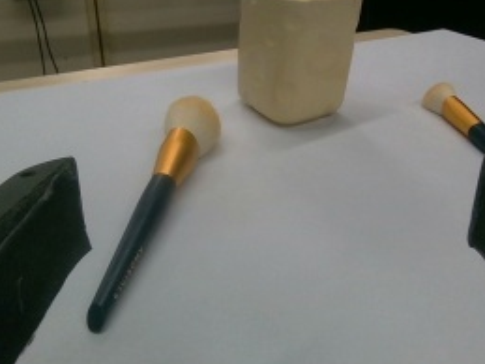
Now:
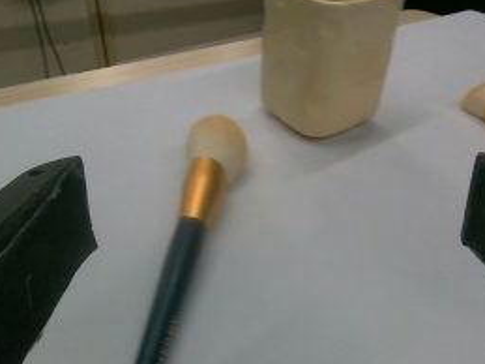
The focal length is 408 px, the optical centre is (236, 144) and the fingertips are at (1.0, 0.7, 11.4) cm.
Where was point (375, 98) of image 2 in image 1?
[340, 91]
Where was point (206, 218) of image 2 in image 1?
[177, 178]
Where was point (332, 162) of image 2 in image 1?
[299, 144]
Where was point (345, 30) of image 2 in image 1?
[309, 24]
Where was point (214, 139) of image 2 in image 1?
[189, 114]
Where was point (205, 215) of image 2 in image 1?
[175, 175]
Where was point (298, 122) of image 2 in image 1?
[269, 109]
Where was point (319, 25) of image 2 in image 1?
[285, 19]
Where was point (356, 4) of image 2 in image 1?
[318, 1]
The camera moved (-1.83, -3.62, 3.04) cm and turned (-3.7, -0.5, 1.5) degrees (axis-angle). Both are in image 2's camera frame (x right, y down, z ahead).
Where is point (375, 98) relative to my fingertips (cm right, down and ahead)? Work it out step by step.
Match in image 1: (340, 91)
Lens distortion: small
With the camera's turn undone = (340, 91) rotated by (3.7, 0.5, -1.5) degrees = (343, 61)
Parallax in y = 61 - 98 = -37 px
Pixels from centre = 61 - 144 = -83 px
Depth = (focal length · move down - pixels from centre · move ahead) / parallax = (408 · (-3.62) - (-83) · 3.04) / (-37) = (-1476.96 - (-252.32)) / (-37) = -1224.64 / (-37) = 33.1 cm
Right of the camera = (x - centre x) · depth / focal length = (375 - 236) · 33.1 / 408 = 11.3 cm
Down from the camera = (y - centre y) · depth / focal length = (98 - 144) · 33.1 / 408 = -3.7 cm
From the fingertips = (right, down, depth) - fingertips = (11.3, -3.7, 33.1) - (1.0, 0.7, 11.4) = (10.3, -4.4, 21.7) cm
Would closing now pinch that exact spot? no
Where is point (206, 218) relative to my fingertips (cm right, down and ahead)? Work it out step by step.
Match in image 1: (177, 178)
Lens distortion: small
With the camera's turn undone = (177, 178) rotated by (3.7, 0.5, -1.5) degrees = (181, 153)
Parallax in y = 153 - 218 = -65 px
Pixels from centre = 153 - 144 = 9 px
Depth = (focal length · move down - pixels from centre · move ahead) / parallax = (408 · (-3.62) - 9 · 3.04) / (-65) = (-1476.96 - 27.36) / (-65) = -1504.32 / (-65) = 23.1 cm
Right of the camera = (x - centre x) · depth / focal length = (206 - 236) · 23.1 / 408 = -1.7 cm
Down from the camera = (y - centre y) · depth / focal length = (218 - 144) · 23.1 / 408 = 4.2 cm
From the fingertips = (right, down, depth) - fingertips = (-1.7, 4.2, 23.1) - (1.0, 0.7, 11.4) = (-2.7, 3.5, 11.7) cm
Would closing now pinch that exact spot? no
